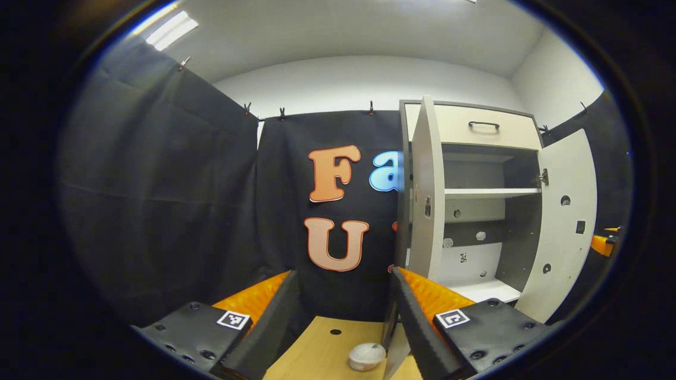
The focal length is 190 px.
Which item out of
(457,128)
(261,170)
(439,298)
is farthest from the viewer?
(261,170)

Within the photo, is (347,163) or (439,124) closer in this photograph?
(439,124)

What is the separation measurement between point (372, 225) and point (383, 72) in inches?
75.25

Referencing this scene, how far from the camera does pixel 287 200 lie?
97.9 cm

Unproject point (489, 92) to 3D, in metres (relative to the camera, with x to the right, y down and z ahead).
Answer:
(1.878, -1.366, 1.487)

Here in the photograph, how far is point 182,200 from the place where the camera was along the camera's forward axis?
1.960 ft

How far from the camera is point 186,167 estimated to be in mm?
622

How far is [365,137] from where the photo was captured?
96.0cm

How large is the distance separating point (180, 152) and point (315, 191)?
2.249 feet

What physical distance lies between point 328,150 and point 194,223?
774 millimetres

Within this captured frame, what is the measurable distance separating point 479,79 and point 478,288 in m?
2.652

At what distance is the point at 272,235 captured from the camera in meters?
0.983

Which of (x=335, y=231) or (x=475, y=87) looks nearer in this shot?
(x=335, y=231)

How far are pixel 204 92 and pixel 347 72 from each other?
1.658 metres

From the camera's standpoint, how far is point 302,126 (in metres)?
1.037

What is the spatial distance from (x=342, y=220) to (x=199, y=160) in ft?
2.500

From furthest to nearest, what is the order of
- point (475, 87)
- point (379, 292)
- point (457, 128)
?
point (475, 87) > point (379, 292) > point (457, 128)

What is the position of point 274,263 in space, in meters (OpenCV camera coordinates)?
(-0.355, 0.469, 0.951)

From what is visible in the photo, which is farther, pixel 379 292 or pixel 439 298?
pixel 379 292

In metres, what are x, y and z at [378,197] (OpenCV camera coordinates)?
(0.193, 0.040, 0.898)

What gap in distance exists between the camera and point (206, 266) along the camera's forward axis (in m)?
0.667

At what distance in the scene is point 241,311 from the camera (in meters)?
0.080

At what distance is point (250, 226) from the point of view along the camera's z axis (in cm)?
96.5
